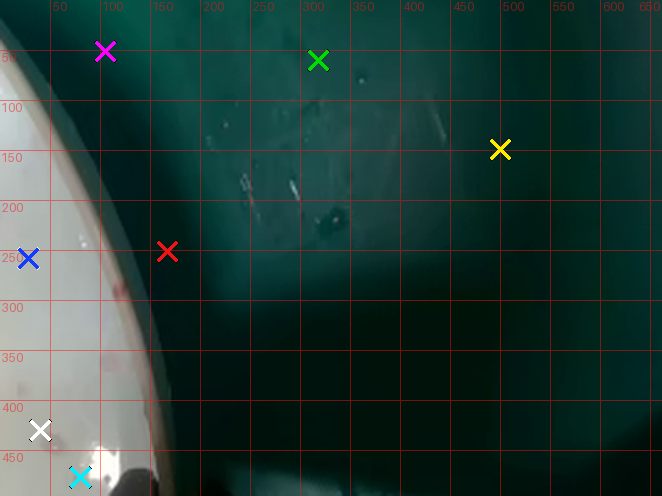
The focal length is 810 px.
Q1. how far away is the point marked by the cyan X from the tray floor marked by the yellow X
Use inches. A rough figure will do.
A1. 3 in

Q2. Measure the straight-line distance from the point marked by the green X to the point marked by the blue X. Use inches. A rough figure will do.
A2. 2 in

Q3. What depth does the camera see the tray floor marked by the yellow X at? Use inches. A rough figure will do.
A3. 4 in

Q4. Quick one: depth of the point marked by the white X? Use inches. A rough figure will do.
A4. 4 in

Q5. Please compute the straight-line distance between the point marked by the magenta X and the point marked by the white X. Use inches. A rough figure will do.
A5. 2 in

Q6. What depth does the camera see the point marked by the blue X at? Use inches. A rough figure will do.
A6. 4 in

